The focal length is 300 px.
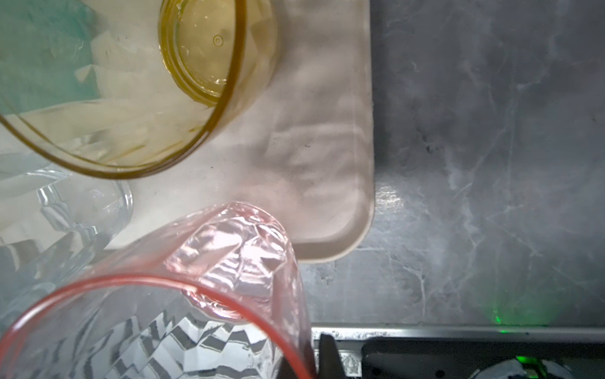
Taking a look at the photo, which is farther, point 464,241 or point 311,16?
point 464,241

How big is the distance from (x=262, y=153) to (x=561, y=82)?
15.7cm

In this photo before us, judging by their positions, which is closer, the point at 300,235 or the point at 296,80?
the point at 296,80

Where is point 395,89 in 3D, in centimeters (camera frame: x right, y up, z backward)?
(4.9, 5.0, -15.7)

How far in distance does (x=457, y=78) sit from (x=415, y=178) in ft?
0.173

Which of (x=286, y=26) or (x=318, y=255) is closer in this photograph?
(x=286, y=26)

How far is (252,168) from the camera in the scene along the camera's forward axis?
178mm

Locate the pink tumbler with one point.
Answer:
[185,292]

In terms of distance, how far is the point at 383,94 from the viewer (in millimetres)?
158

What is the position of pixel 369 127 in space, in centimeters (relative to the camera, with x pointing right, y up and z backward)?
(3.5, 3.0, -15.2)

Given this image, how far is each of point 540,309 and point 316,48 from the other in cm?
19.8

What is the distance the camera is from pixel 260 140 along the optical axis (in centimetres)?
17.2

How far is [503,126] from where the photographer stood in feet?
0.508

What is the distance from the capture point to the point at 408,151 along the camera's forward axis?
16.6 centimetres

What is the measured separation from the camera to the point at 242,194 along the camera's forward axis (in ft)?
0.605

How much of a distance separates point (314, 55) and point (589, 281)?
20.0 cm

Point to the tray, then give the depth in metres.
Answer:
(323, 153), 0.169 metres

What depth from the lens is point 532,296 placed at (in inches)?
7.18

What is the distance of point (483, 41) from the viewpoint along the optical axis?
144mm
